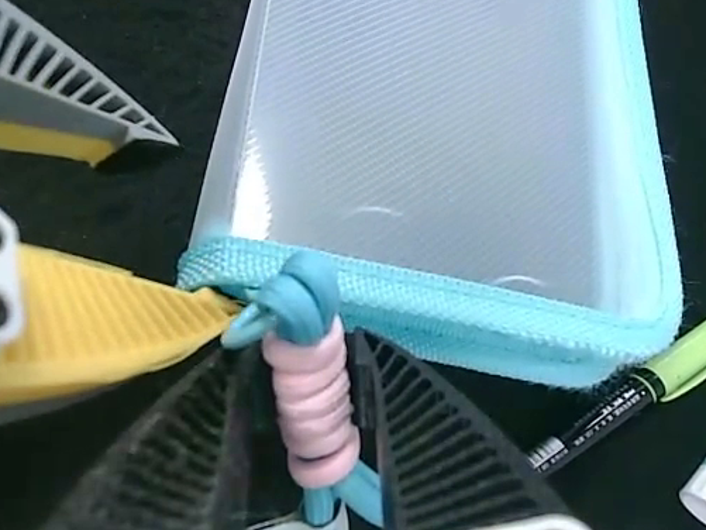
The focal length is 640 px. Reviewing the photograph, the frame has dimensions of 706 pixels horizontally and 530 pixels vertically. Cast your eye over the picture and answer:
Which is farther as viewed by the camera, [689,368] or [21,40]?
[689,368]

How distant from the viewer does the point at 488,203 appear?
0.747 ft

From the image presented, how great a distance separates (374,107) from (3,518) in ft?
0.577

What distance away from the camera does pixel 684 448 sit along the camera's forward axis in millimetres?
223

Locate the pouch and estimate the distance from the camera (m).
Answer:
(450, 117), 0.237 m

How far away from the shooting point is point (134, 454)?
89 mm

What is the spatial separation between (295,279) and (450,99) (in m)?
0.152

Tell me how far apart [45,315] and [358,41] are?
176 millimetres

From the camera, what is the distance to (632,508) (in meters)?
0.214

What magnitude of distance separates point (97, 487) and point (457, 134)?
0.604 feet

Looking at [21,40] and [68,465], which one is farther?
[68,465]

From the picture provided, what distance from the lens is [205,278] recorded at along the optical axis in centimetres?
15.5

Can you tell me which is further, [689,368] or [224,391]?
[689,368]

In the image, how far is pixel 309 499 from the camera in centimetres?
13.9

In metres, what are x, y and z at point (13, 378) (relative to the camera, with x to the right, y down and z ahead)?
(-0.046, 0.016, 0.088)

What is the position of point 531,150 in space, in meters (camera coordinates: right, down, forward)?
(0.066, -0.042, 0.234)

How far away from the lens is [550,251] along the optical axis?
0.729 ft

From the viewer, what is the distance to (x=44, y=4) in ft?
0.733
